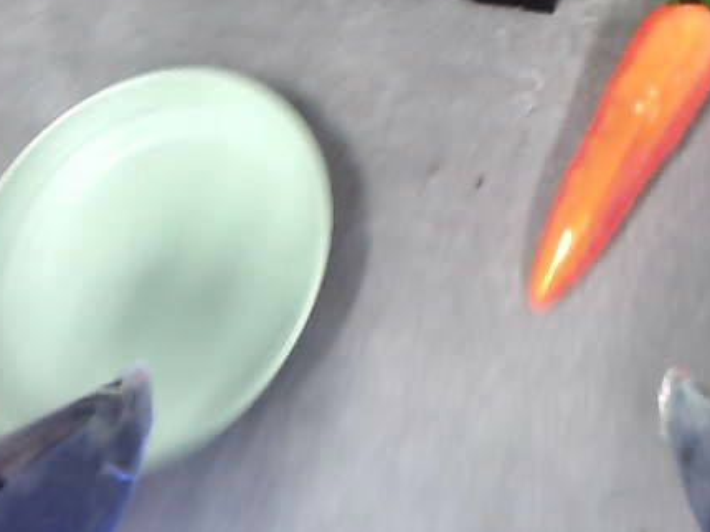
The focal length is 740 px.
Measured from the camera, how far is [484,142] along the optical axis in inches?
13.94

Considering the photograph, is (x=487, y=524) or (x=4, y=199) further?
(x=4, y=199)

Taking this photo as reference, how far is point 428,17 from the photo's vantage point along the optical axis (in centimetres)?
38.9

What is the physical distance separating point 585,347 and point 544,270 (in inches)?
1.44

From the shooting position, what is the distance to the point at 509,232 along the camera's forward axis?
13.18 inches

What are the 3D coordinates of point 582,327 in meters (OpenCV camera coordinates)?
(0.096, 0.026, 0.310)

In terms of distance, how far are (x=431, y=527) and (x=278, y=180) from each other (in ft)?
0.596

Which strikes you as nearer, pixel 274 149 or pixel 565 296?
pixel 565 296

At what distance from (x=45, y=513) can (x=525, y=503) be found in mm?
234

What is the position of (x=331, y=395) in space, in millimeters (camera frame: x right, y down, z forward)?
(-11, 58, 337)

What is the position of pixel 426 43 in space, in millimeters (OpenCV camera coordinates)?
(37, -116, 384)

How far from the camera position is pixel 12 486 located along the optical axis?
0.303 feet

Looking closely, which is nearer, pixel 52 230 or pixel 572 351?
pixel 572 351

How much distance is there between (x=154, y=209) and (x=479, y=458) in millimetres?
214

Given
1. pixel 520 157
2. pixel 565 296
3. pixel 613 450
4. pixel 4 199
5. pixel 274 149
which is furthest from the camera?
pixel 4 199

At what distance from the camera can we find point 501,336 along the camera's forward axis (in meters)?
0.321

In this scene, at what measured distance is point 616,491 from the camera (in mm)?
286

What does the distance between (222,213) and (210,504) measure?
0.460 feet

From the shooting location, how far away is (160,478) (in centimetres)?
35.1

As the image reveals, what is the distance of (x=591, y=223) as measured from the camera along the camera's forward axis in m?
0.304

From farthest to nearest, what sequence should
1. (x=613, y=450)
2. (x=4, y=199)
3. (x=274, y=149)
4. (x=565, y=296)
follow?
(x=4, y=199), (x=274, y=149), (x=565, y=296), (x=613, y=450)

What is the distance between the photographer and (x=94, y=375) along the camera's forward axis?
0.379 metres

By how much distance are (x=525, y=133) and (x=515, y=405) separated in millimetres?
129
